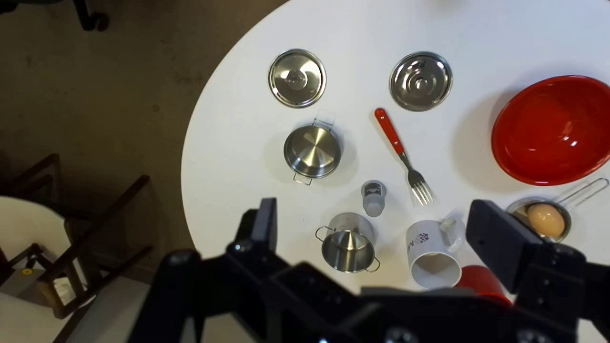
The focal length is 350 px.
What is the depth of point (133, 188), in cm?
177.8
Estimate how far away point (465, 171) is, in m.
0.586
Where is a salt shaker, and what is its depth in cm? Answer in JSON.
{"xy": [373, 196], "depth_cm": 59.5}
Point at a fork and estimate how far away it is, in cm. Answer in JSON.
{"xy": [399, 146], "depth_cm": 58.3}
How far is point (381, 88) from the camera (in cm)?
56.4
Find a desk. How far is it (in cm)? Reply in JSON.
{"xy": [228, 143], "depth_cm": 67.6}
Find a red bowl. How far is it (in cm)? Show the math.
Pixel: (538, 138)
Edge pixels: (550, 78), (550, 185)
Apparent span = 185 - 78 = 107 px
Real span ≈ 16.3 cm
Depth = focal length × real span / apparent span = 350 × 16.3 / 107 = 53.3 cm
